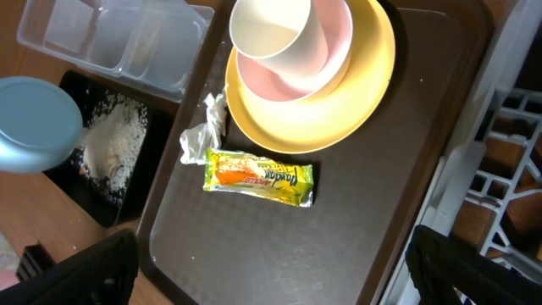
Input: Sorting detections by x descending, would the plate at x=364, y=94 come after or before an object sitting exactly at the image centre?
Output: before
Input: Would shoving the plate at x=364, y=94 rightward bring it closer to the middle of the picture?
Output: no
